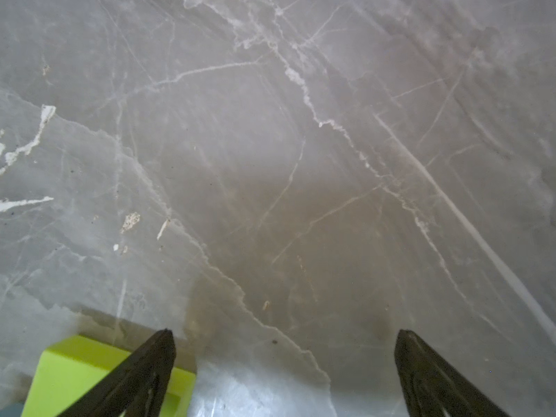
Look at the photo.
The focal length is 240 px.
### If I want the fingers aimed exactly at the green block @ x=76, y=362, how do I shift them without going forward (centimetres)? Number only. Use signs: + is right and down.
[-8.2, +0.6]

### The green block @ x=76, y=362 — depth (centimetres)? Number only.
9.4

